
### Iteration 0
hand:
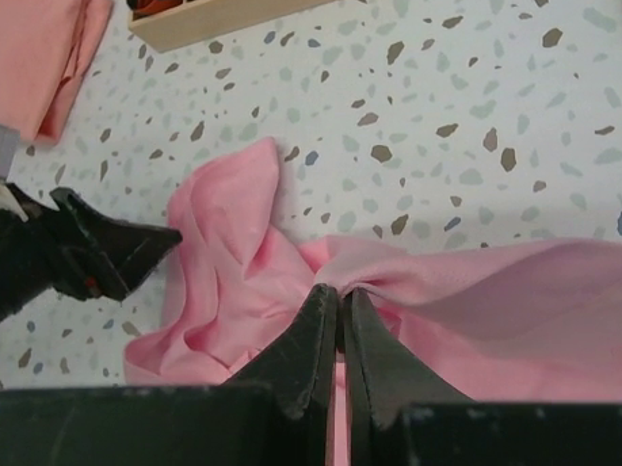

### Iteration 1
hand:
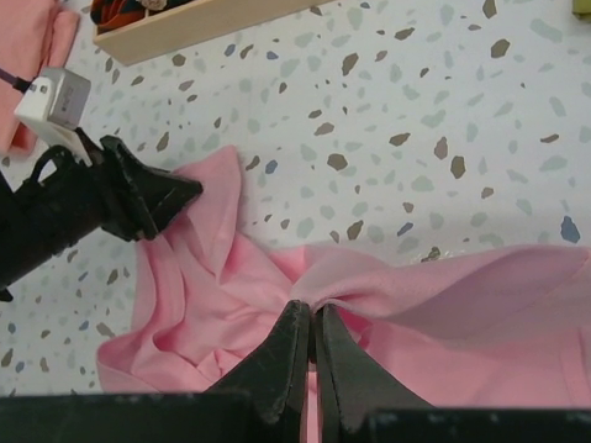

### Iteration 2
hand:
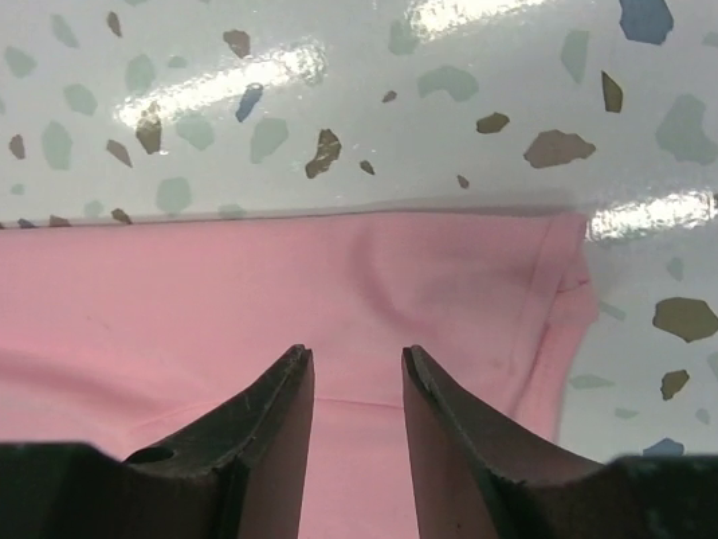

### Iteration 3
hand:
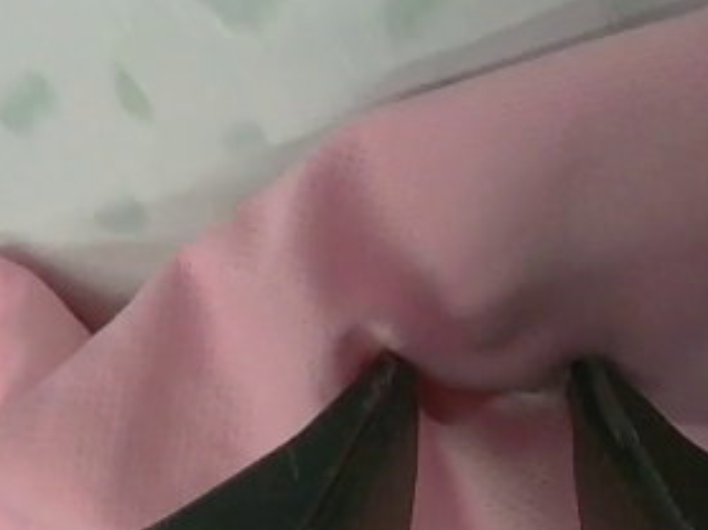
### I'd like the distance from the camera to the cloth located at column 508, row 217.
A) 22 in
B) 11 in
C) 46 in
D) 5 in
D)

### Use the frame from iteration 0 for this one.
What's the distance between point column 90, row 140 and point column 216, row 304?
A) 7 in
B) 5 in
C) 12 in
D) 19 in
C)

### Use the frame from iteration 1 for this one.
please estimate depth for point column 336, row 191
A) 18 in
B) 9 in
A)

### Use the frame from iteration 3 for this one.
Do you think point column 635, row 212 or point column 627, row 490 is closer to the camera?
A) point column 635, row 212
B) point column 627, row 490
B)

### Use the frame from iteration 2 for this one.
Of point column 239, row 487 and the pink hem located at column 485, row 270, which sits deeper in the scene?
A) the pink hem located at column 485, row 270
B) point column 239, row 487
A)

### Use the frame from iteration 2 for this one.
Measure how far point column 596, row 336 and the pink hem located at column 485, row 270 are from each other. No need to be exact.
2 in.

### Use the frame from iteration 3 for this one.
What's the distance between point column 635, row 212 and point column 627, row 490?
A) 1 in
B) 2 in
B)

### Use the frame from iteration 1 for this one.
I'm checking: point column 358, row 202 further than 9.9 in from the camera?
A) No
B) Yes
B)

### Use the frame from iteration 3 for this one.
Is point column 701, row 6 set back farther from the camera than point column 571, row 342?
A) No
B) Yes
A)

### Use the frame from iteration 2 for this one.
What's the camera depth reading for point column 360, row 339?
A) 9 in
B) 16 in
A)

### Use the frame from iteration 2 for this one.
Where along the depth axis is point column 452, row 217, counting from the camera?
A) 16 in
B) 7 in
B)

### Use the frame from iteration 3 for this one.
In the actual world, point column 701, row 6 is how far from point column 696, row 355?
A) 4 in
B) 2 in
B)

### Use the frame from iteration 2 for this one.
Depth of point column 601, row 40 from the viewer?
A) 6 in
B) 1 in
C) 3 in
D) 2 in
A)

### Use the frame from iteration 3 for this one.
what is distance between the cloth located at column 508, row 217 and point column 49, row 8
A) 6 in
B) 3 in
B)

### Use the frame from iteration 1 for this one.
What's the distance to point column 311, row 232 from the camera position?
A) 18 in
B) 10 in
A)

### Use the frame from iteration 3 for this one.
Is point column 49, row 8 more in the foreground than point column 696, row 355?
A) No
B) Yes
A)

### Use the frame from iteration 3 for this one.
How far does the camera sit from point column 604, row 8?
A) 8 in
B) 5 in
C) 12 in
B)

